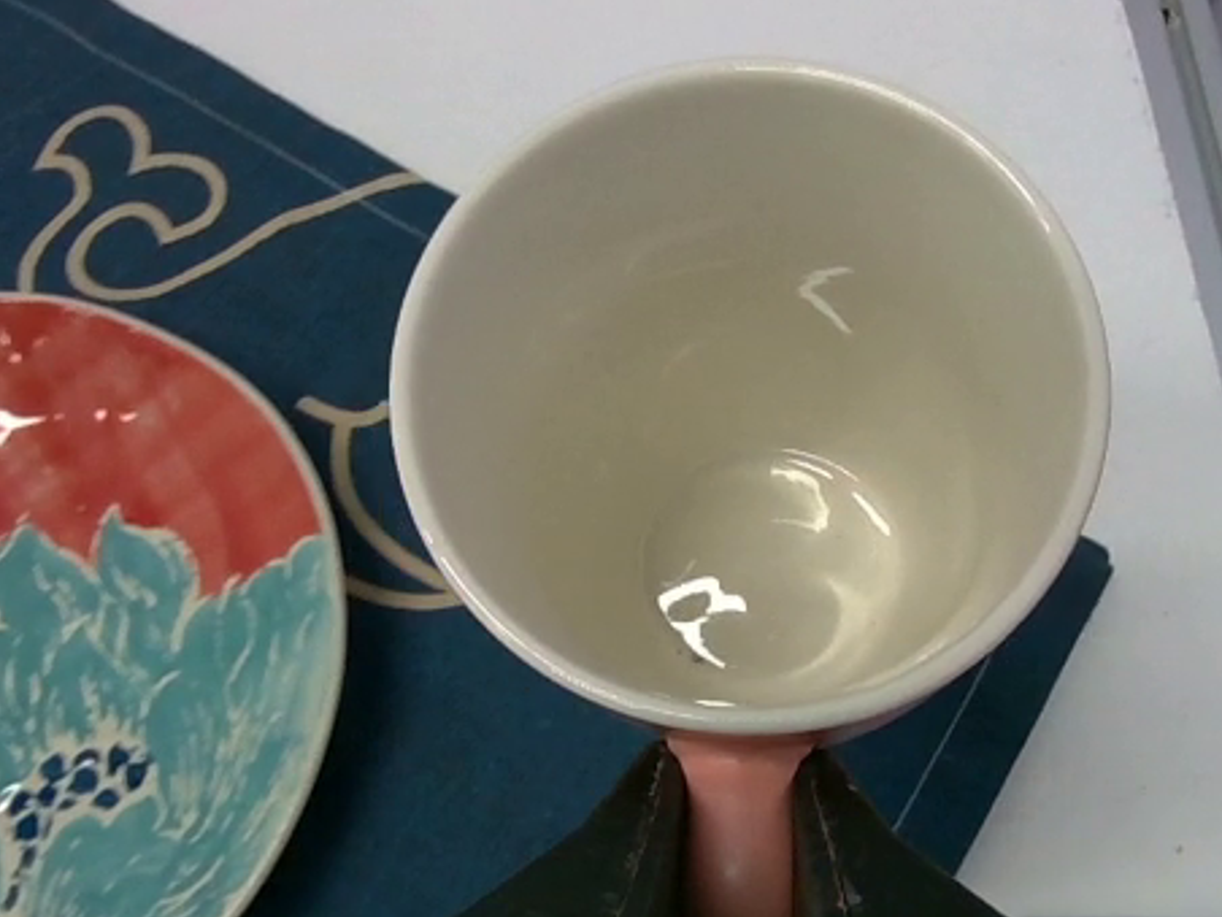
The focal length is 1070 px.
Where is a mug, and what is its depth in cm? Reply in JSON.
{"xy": [750, 353], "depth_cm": 16.0}
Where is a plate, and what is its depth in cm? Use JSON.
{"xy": [112, 574], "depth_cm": 28.6}
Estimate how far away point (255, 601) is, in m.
0.278
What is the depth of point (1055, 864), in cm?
27.6
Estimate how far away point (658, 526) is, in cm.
17.1
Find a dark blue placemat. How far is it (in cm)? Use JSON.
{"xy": [71, 150], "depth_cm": 33.9}
